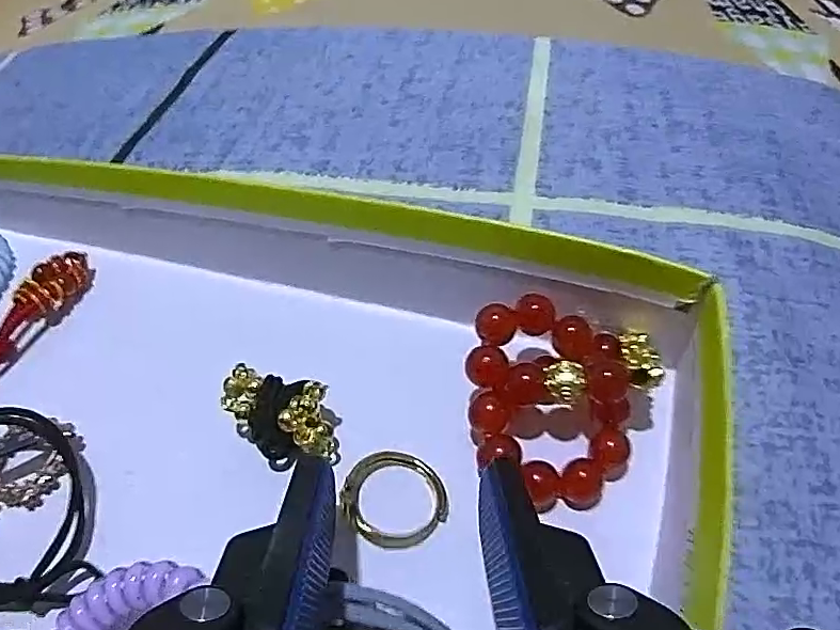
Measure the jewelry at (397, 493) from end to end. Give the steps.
Physical size ≈ 2.2 cm
Opposite edges: (358, 533), (427, 464)
Size in pixels = √((427 − 358)² + (533 − 464)²) = 98 px
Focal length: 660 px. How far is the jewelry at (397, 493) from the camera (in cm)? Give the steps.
Distance from the camera = focal length × physical size ÷ size in pixels = 660 × 2.2 ÷ 98 = 14.8 cm
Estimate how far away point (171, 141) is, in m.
0.243
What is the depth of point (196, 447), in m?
0.151
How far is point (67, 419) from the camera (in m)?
0.158
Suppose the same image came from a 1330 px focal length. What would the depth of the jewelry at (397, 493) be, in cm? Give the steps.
Distance from the camera = focal length × physical size ÷ size in pixels = 1330 × 2.2 ÷ 98 = 29.9 cm
